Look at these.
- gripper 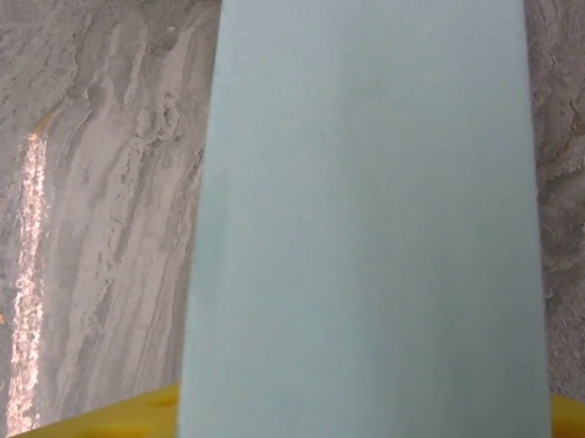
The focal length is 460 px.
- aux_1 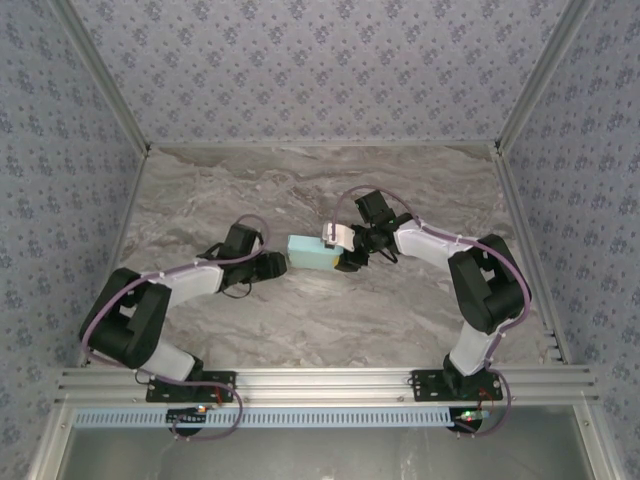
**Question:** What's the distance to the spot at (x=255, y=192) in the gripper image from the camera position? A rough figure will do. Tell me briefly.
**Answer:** Close to 61 mm.

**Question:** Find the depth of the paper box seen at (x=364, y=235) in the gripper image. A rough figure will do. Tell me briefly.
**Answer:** 57 mm.

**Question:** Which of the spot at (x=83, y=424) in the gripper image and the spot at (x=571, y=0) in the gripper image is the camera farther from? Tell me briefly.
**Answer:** The spot at (x=571, y=0) in the gripper image is further.

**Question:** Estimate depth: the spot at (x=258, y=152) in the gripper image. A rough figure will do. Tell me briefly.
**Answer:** Looks like 63 mm.

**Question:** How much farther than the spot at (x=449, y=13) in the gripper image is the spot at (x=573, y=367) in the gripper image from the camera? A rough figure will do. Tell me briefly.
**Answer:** The spot at (x=573, y=367) in the gripper image sits 85 mm further back.

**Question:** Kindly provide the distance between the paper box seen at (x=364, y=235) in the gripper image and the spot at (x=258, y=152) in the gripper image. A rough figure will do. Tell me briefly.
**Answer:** I'd say 18 mm.

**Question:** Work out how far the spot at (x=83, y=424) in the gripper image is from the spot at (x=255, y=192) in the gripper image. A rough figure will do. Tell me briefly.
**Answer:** 47 mm

